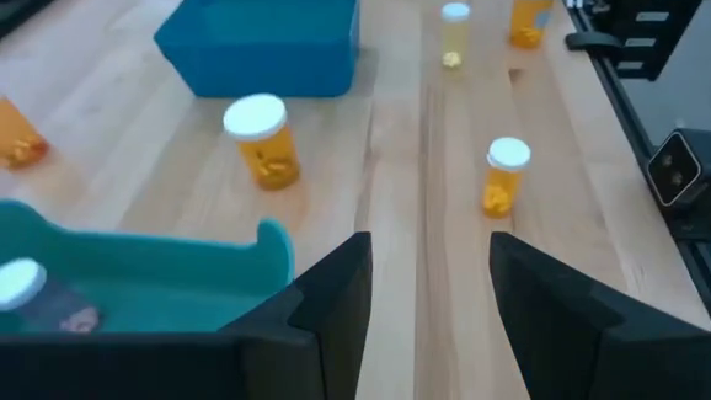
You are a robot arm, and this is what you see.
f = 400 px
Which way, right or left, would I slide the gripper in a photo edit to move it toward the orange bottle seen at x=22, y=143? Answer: left
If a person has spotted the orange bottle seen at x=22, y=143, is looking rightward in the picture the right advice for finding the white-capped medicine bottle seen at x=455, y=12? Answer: yes
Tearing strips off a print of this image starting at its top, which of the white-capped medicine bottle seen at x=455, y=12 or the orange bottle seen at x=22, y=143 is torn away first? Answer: the white-capped medicine bottle
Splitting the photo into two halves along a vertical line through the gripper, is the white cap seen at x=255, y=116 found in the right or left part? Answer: left
